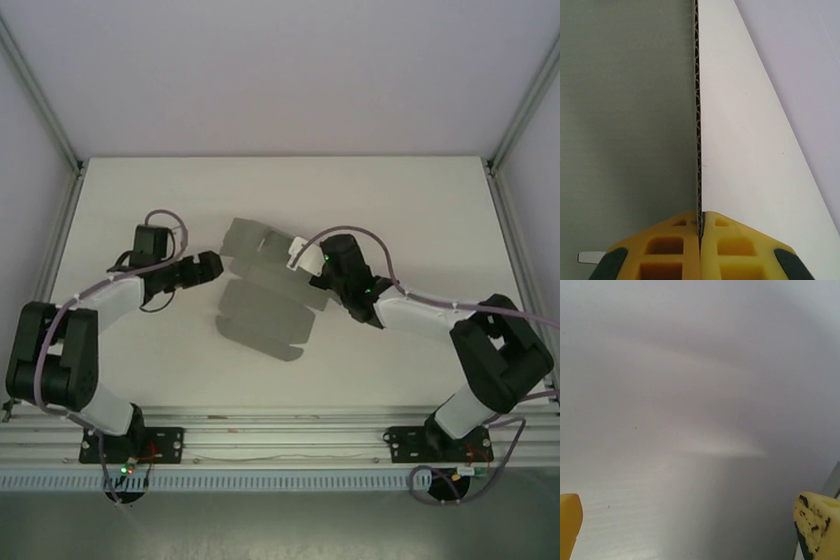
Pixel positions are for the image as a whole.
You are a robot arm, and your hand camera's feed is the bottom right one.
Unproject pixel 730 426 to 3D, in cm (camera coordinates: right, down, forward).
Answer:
(2.4, 0.5, 18.3)

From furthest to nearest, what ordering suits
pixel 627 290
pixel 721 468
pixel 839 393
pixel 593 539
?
pixel 839 393, pixel 721 468, pixel 627 290, pixel 593 539

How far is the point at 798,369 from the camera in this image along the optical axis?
0.24 m

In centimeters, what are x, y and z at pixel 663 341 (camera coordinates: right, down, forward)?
(-2.6, -5.4, 15.6)

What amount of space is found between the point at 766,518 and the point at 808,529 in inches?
4.78

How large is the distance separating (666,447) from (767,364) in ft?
0.40

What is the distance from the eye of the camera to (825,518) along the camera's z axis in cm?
7.6

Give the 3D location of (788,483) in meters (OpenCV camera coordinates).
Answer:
(0.081, 0.058, 0.215)

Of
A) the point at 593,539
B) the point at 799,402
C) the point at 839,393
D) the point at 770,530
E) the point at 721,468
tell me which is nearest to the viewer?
the point at 593,539

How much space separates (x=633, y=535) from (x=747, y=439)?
111mm

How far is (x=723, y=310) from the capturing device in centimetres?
18.7

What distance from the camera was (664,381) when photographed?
0.15m

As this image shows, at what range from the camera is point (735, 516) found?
179 mm

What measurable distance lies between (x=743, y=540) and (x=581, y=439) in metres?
0.14

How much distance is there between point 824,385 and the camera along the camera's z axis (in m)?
0.26

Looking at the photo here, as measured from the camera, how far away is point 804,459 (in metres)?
0.23

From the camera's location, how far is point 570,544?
80 millimetres

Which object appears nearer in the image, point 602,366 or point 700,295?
point 602,366

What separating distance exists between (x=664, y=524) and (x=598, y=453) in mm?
63

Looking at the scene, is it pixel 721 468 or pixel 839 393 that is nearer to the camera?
pixel 721 468

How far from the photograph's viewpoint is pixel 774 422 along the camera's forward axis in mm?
211

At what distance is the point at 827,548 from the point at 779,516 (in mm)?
141

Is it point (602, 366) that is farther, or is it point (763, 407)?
point (763, 407)
